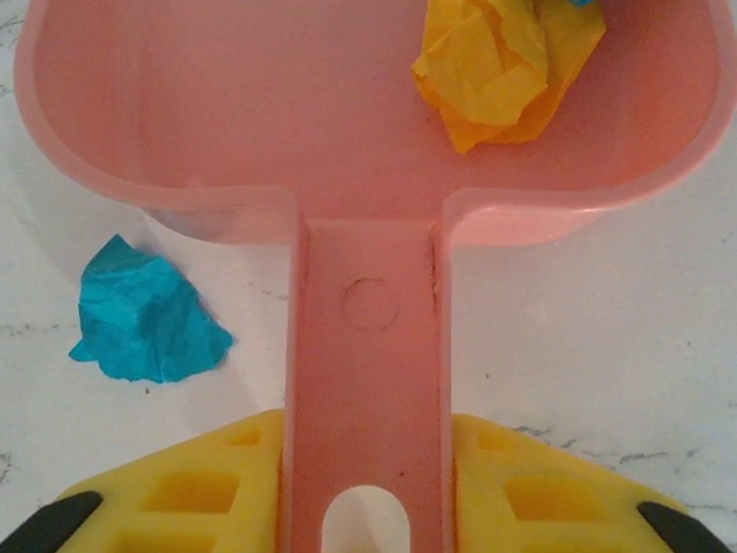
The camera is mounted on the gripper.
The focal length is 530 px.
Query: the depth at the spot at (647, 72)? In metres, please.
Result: 0.119 metres
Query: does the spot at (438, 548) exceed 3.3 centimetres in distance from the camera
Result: Yes
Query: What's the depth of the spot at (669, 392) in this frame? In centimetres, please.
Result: 11.9 centimetres
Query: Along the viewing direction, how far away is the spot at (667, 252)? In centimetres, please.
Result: 12.3 centimetres
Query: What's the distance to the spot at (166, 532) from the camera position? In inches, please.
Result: 2.4 inches
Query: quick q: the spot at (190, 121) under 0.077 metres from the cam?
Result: No
